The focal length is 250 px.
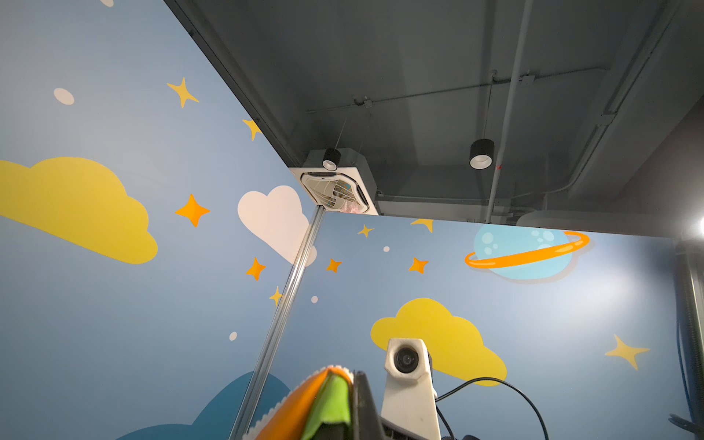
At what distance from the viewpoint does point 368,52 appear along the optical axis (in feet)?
5.937

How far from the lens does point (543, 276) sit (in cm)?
63.5

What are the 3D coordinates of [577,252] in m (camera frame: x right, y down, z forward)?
(0.587, 0.020, 0.626)

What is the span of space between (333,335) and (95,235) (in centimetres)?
60.3

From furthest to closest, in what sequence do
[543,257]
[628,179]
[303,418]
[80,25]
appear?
1. [628,179]
2. [543,257]
3. [80,25]
4. [303,418]

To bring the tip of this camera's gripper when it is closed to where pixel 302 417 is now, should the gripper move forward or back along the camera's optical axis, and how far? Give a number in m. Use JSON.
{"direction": "back", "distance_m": 0.021}

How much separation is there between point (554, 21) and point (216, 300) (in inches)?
81.05

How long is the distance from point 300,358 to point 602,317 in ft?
2.615

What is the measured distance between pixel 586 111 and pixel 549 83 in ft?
1.146

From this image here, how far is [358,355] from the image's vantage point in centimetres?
73.2

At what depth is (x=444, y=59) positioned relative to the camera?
66.84 inches

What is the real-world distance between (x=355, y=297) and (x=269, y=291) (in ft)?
0.923

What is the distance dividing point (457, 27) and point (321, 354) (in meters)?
1.897

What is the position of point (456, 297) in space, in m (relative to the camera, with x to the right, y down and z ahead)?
(0.308, 0.144, 0.693)

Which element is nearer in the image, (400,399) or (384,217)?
(400,399)

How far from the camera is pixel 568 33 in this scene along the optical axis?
137.3 cm

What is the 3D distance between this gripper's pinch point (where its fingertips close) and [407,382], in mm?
140

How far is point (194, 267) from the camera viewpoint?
0.581m

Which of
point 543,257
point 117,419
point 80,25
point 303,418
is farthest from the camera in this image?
point 543,257

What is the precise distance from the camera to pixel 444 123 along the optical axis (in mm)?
2108

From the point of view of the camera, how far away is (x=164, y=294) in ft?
1.737

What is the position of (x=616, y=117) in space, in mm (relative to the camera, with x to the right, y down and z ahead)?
(1646, -720, 1511)

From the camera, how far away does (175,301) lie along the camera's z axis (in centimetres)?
55.2

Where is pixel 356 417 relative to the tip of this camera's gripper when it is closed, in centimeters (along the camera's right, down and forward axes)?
(0.4, -0.5, -2.4)

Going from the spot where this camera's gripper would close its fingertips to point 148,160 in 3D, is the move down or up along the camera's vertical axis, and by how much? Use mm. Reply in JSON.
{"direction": "up", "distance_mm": 202}

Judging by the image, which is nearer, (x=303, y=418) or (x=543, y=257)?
(x=303, y=418)

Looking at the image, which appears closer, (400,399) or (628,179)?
(400,399)
